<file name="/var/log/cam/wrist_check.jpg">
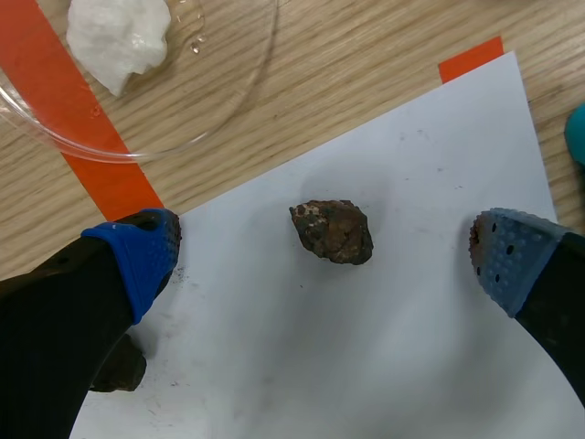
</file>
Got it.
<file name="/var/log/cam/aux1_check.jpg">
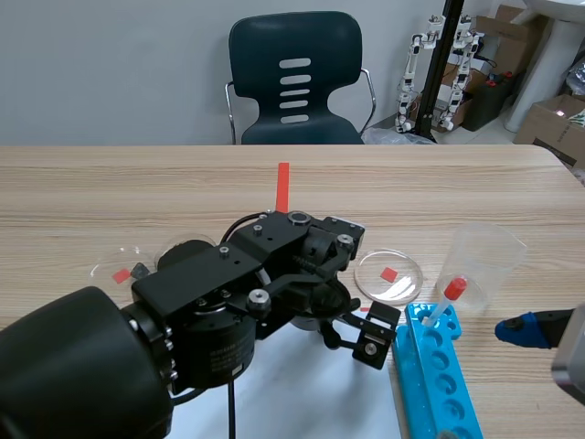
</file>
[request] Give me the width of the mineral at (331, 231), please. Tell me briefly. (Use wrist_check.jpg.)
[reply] Somewhere near 0.8 in.
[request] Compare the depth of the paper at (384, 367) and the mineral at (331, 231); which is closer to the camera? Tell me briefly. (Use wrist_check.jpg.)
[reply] The mineral, by the look of it.
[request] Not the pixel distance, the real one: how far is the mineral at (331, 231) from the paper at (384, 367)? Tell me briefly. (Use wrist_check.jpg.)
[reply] 2.8 in or so.
